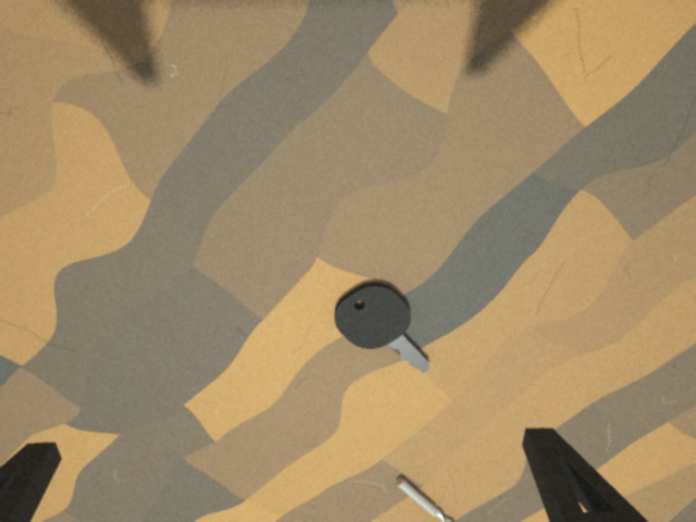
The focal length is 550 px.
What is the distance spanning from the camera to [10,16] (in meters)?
0.154

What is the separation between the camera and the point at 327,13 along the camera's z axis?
0.156 m

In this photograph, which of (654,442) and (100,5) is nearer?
(100,5)

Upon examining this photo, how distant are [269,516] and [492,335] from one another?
14.4 centimetres

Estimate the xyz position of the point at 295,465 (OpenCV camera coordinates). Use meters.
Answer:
(-0.024, 0.093, 0.249)

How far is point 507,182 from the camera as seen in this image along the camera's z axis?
183mm

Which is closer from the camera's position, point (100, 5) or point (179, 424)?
point (100, 5)

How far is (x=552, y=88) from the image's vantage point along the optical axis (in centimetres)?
16.8

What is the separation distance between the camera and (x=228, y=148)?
0.175 metres

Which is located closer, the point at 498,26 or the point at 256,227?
the point at 498,26

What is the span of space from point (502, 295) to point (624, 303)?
48 millimetres

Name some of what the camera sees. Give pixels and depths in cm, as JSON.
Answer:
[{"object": "key", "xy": [378, 321], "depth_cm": 20.7}]

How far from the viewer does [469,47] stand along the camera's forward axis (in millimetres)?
161

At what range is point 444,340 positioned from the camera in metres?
0.216

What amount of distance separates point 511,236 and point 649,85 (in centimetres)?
6.3

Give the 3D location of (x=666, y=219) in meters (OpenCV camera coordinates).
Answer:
(0.111, -0.015, 0.192)

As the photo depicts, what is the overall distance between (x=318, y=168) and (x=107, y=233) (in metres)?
0.077

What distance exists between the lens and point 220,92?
0.544 feet
